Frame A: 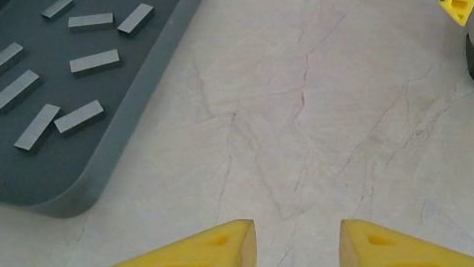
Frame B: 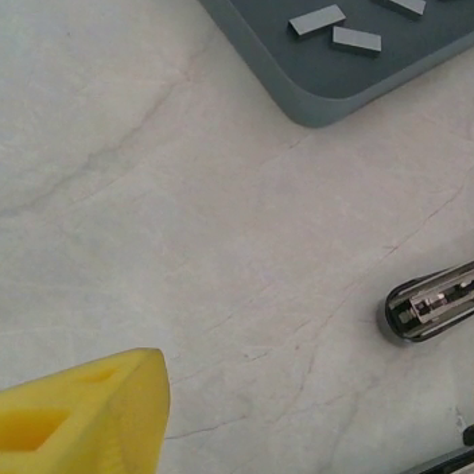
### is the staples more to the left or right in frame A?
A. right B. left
B

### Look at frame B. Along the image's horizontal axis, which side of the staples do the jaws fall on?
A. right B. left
B

